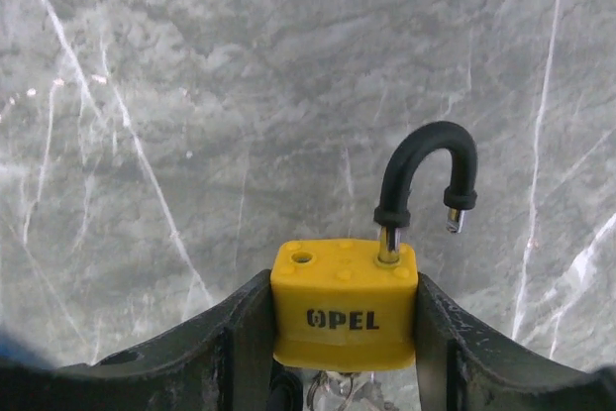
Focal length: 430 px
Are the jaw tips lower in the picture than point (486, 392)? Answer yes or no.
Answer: No
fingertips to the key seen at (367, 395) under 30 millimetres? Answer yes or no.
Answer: No
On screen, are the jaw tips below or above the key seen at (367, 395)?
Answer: Above
